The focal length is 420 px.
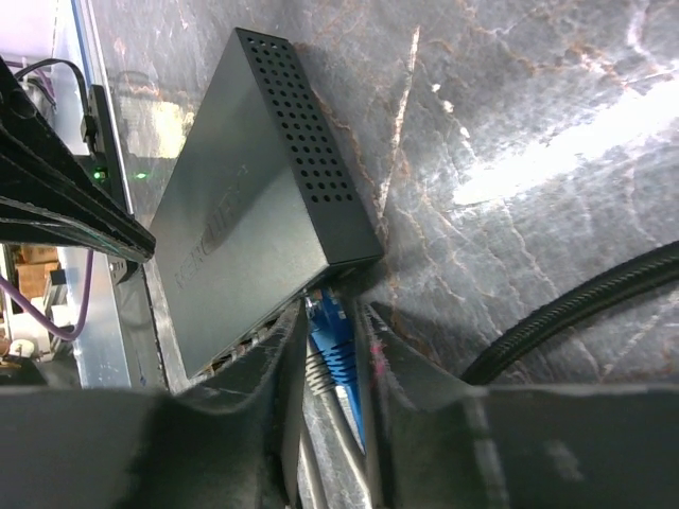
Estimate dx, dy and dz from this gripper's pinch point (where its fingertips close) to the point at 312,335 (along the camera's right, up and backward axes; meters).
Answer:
(-0.007, -0.009, -0.004)

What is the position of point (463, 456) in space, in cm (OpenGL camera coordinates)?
(1.3, -2.1, -4.3)

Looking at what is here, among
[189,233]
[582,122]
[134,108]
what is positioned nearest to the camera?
[582,122]

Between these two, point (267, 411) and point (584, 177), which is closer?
point (267, 411)

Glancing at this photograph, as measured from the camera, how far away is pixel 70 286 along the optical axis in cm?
75.3

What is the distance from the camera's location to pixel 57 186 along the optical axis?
15.5cm

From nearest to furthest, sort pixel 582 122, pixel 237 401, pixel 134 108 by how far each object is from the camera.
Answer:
pixel 237 401 → pixel 582 122 → pixel 134 108

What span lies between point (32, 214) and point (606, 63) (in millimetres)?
196

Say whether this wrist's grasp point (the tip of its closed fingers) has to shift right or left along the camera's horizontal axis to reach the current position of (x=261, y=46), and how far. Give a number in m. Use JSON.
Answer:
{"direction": "left", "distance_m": 0.027}

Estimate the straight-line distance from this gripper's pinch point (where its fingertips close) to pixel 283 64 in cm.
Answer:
9.7

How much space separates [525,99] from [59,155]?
160mm

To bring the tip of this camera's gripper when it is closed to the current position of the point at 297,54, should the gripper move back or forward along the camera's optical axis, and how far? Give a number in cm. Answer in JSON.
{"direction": "forward", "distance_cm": 1.8}

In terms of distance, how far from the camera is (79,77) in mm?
425

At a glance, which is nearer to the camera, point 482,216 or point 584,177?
point 584,177

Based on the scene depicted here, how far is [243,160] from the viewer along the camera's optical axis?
159mm

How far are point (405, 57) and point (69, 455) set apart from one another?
0.13 meters

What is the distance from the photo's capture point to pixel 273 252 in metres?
0.15

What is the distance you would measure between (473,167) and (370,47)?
0.06 m

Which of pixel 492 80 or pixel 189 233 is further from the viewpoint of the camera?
pixel 189 233

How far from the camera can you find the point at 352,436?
5.92 inches

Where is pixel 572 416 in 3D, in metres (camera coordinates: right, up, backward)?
(0.019, -0.013, -0.032)

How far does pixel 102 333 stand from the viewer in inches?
21.60

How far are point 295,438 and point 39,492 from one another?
3.54 inches

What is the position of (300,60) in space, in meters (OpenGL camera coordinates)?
(-0.015, 0.078, -0.167)

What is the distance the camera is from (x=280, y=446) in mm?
86

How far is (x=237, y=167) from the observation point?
0.16 metres
